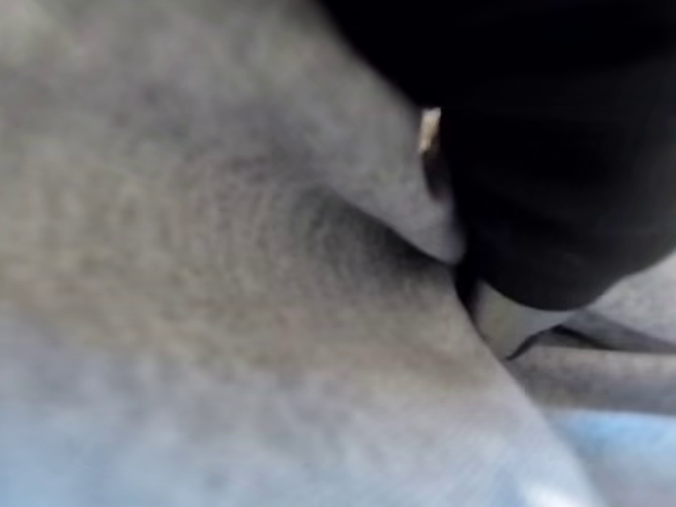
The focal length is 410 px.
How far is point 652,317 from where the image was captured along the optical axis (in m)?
0.08

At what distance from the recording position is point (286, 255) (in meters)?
0.07

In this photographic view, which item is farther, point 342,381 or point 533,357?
point 533,357

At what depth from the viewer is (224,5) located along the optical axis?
0.158 ft

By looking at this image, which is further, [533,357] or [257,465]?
[533,357]

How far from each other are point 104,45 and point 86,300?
3.0 centimetres

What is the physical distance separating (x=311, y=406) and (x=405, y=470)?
0.71 inches

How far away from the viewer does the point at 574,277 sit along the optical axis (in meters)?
0.06

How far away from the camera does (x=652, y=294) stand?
7.8cm

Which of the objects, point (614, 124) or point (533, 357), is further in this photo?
point (533, 357)

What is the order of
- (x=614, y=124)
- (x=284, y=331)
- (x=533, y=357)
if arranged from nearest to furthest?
1. (x=614, y=124)
2. (x=284, y=331)
3. (x=533, y=357)

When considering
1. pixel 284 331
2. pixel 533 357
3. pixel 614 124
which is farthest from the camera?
pixel 533 357

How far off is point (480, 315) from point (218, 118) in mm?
54

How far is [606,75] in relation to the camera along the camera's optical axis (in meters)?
0.04

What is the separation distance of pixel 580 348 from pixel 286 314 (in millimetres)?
67

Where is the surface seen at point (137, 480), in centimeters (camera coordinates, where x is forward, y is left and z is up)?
(4.8, 2.4, -2.7)

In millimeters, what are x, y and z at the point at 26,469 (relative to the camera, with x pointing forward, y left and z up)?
(44, 33, -23)

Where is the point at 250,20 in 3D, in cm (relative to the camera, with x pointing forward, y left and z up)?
(4.9, 0.9, 2.5)

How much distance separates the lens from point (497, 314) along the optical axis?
72 mm

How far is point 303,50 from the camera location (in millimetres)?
52

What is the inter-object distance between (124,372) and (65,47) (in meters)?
0.04

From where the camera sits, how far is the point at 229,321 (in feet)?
0.20

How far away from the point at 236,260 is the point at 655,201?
0.192ft
